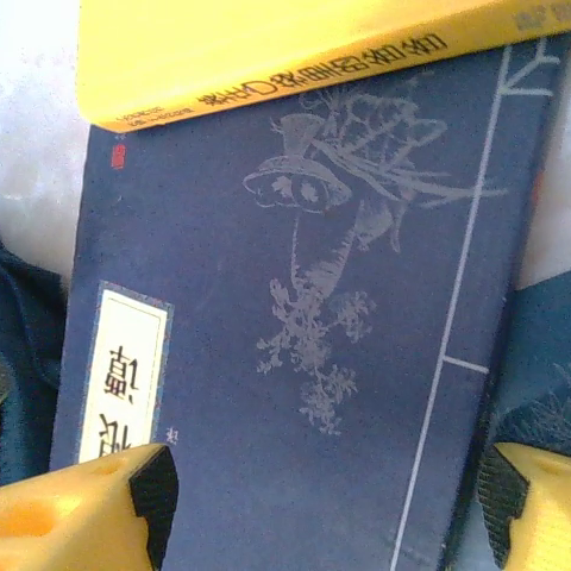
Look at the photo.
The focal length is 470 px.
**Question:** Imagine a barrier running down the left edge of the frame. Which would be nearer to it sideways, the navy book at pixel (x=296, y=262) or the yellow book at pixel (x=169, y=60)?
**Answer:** The yellow book.

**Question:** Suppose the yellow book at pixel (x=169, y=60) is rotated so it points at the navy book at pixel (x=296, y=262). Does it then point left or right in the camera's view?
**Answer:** Right.

